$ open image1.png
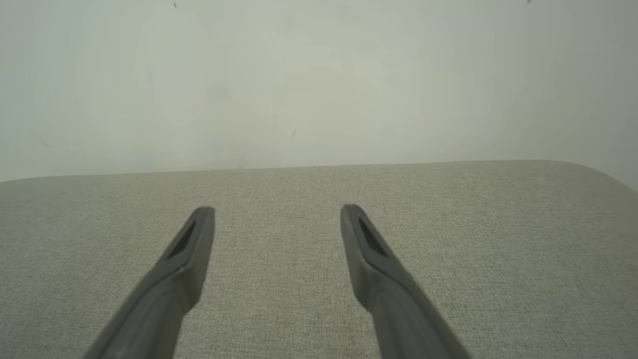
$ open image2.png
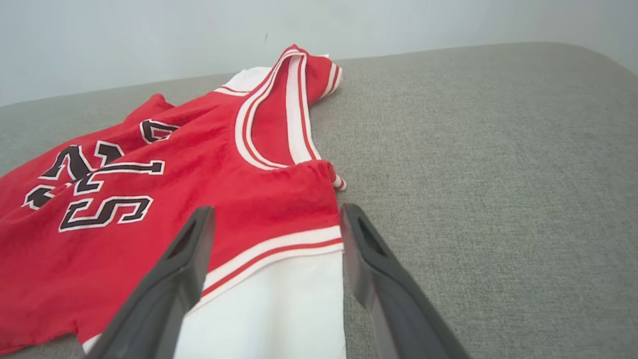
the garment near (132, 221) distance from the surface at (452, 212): 22cm
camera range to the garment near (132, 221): 22cm
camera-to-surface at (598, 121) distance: 27cm
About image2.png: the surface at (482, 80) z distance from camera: 33cm
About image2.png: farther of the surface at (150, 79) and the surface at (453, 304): the surface at (150, 79)
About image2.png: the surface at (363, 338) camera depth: 16cm
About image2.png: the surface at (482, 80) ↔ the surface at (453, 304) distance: 25cm
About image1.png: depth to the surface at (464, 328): 23cm
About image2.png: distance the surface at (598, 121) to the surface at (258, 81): 30cm
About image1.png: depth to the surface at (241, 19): 51cm
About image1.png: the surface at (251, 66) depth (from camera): 55cm
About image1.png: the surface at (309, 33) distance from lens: 52cm
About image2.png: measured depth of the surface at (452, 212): 21cm
